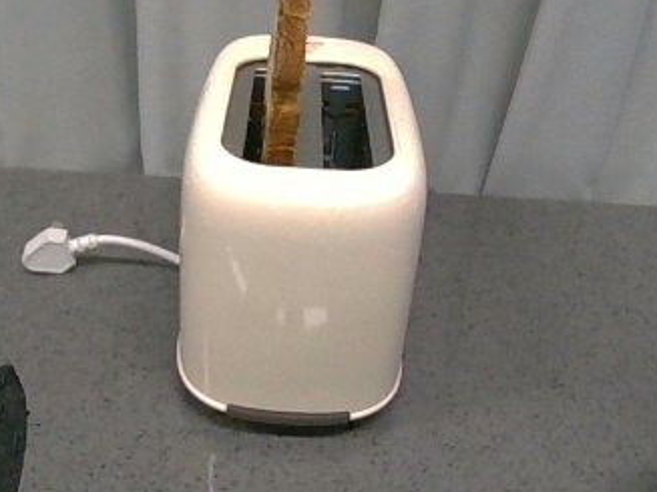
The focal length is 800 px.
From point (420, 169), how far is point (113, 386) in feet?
0.759

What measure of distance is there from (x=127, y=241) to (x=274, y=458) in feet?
0.715

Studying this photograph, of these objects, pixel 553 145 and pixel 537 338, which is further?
pixel 553 145

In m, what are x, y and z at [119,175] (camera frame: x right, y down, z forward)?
(-0.188, -0.063, 0.712)

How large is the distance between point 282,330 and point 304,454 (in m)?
0.082

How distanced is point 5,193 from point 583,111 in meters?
0.495

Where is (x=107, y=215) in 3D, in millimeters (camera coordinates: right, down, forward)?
(-183, -25, 655)

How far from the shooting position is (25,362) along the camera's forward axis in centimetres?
50.1

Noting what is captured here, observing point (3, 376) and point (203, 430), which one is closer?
point (3, 376)

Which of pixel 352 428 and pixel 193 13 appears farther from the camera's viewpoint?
pixel 193 13

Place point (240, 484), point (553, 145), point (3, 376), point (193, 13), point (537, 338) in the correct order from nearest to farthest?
point (3, 376) → point (240, 484) → point (537, 338) → point (193, 13) → point (553, 145)

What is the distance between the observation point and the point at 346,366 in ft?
1.463

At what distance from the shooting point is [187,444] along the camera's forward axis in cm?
45.7

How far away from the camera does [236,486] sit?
43.6cm

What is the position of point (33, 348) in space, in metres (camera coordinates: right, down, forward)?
(-0.193, 0.067, 0.513)

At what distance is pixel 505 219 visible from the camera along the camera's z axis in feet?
2.311

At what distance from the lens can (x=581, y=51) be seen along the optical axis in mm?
655

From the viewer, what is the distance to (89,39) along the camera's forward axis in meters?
0.660

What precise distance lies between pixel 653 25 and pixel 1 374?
66.7 centimetres

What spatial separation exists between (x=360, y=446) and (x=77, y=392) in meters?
0.175

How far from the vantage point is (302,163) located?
41.2cm

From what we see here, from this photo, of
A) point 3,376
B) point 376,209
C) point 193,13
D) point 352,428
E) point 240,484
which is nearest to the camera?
point 3,376

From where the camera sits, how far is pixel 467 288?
2.007 feet
